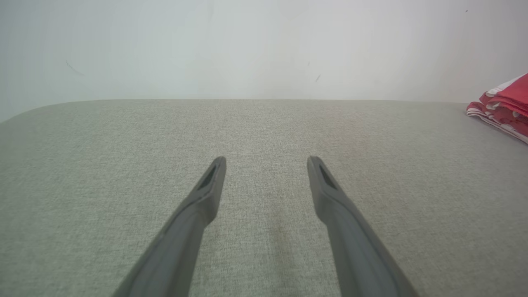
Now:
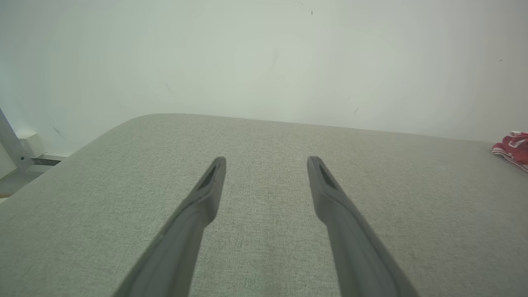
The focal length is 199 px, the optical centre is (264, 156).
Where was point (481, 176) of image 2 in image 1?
[469, 146]
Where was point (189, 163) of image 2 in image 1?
[68, 184]
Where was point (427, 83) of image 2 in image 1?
[392, 40]
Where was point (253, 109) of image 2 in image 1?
[194, 86]
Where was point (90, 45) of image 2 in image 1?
out of view
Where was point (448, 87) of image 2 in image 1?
[414, 44]
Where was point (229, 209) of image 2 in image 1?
[122, 269]
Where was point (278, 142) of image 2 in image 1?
[217, 130]
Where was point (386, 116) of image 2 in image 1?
[350, 83]
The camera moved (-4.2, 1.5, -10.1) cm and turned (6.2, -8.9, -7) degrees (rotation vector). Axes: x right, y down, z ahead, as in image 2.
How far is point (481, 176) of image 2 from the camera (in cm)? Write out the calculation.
In image 1: (469, 146)
Lens distortion: too large to triangulate
Depth ≈ 32.1 cm
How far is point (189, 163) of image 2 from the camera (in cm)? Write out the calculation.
In image 1: (68, 184)
Lens distortion: too large to triangulate
Depth ≈ 29.9 cm
